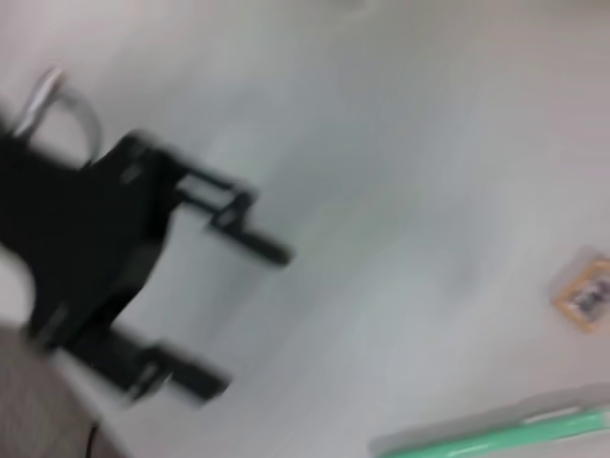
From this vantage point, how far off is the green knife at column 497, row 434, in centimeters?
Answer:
28.9 centimeters.
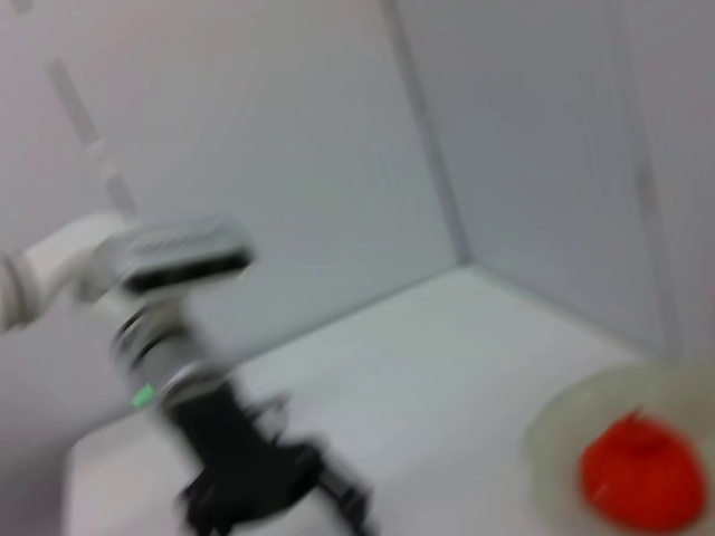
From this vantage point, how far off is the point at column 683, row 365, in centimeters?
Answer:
56.9 centimeters.
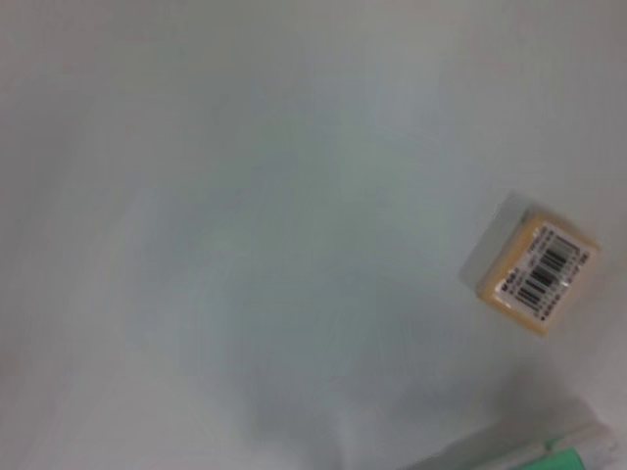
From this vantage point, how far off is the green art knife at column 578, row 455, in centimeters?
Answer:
17.9 centimeters.
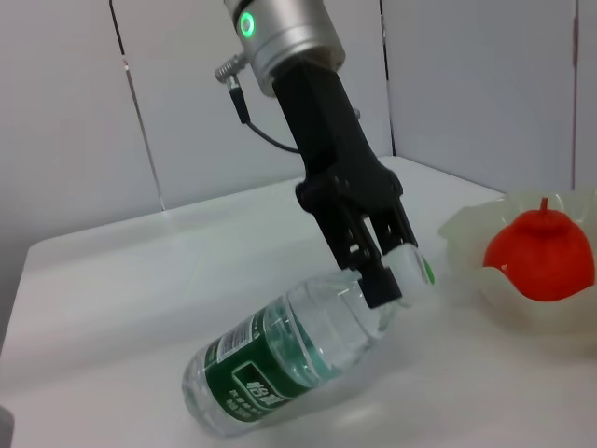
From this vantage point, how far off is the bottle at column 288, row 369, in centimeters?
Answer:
33.6 centimeters.
